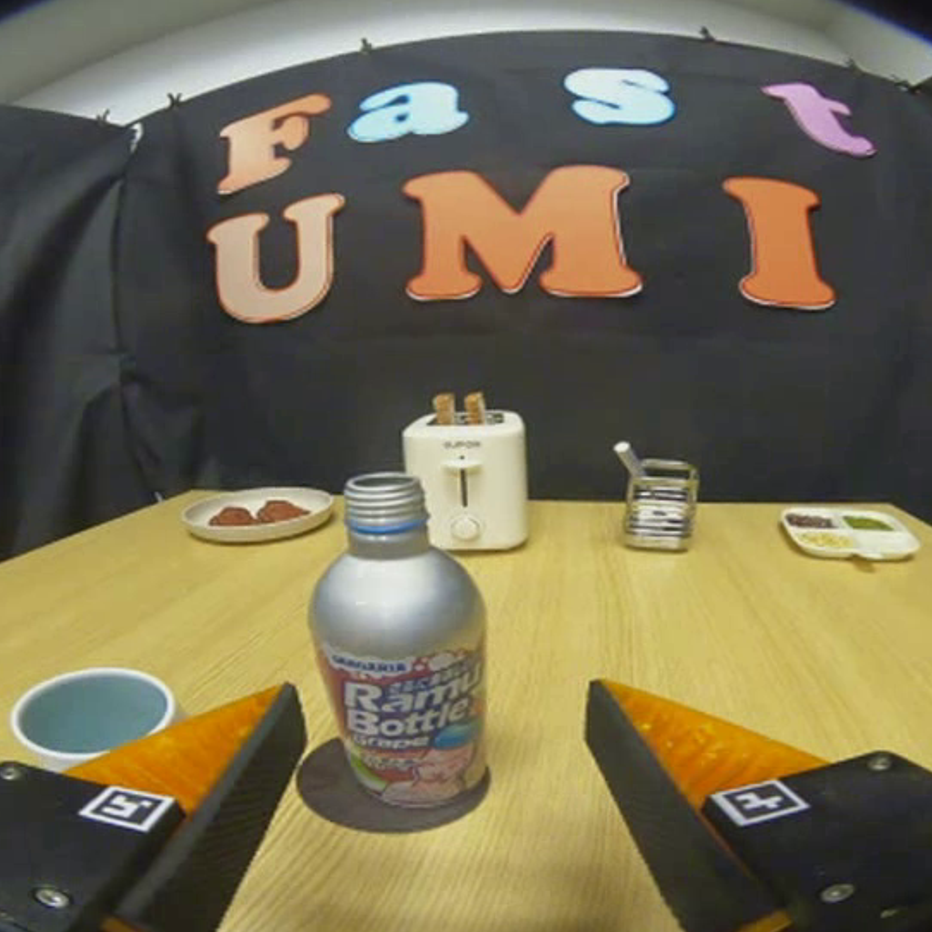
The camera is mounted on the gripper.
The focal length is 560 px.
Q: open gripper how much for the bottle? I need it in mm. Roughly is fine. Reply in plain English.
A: Around 68 millimetres, I'd say.
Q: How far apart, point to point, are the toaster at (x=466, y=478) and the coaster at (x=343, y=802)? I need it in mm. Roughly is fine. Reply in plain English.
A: About 469 millimetres, straight-line.
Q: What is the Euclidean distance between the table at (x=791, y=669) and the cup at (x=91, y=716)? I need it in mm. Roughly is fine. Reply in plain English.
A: Best guess: 448 millimetres.
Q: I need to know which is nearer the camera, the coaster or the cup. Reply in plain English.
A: That's the cup.
